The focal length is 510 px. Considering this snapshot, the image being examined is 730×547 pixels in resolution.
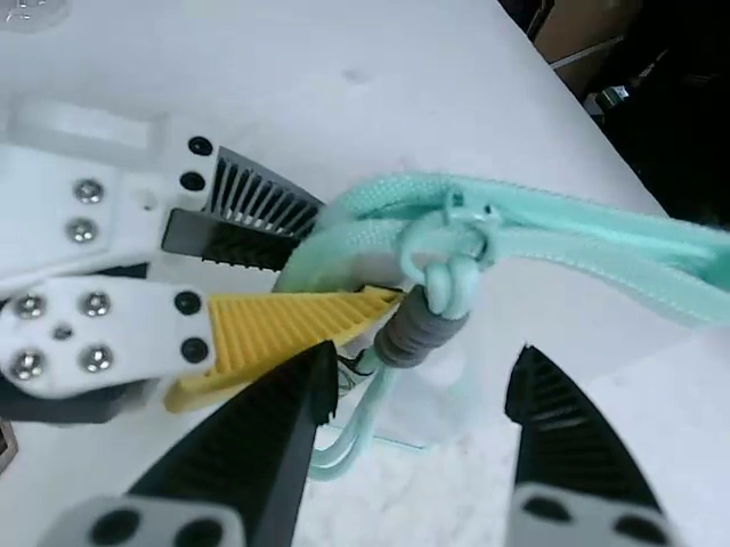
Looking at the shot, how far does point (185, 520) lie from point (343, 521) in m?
0.237

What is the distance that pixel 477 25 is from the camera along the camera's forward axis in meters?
0.503

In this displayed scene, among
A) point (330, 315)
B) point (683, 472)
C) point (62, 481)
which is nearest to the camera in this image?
point (330, 315)

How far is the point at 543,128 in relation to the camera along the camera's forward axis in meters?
0.471

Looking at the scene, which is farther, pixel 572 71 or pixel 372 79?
pixel 572 71

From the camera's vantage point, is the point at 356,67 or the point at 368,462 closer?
the point at 368,462

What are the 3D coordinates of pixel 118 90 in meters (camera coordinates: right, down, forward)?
(-0.178, -0.127, 0.356)

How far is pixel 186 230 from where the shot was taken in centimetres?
15.4

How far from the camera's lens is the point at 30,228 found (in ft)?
0.352

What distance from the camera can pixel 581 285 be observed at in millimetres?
407

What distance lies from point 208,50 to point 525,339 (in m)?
0.321

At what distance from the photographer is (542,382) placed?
11.9 cm

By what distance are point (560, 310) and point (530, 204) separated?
27.4 centimetres

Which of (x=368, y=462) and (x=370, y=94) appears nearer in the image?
(x=368, y=462)

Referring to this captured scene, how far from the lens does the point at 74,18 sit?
369mm

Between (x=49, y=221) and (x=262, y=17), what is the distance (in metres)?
0.372

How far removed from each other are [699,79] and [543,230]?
1.722 feet

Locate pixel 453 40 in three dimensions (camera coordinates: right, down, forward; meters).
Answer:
(0.072, -0.219, 0.484)

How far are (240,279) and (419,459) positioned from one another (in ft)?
0.516

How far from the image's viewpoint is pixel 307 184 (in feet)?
1.221

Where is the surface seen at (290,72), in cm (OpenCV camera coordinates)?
(-6.9, -16.0, 41.0)

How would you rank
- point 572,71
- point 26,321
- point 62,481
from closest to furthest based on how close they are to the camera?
1. point 26,321
2. point 62,481
3. point 572,71

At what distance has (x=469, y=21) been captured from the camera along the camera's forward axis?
1.649 feet
